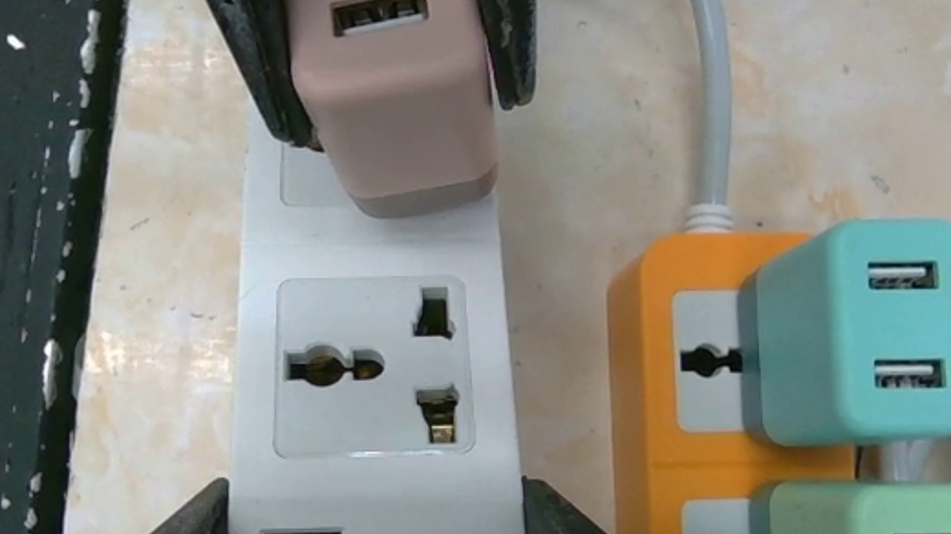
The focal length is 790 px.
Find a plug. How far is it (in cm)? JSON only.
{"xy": [862, 368], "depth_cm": 13.9}
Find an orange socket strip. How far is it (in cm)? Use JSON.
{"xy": [679, 465], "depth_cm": 18.3}
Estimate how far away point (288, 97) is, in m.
0.11
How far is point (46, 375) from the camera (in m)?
0.22
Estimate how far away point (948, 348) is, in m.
0.14
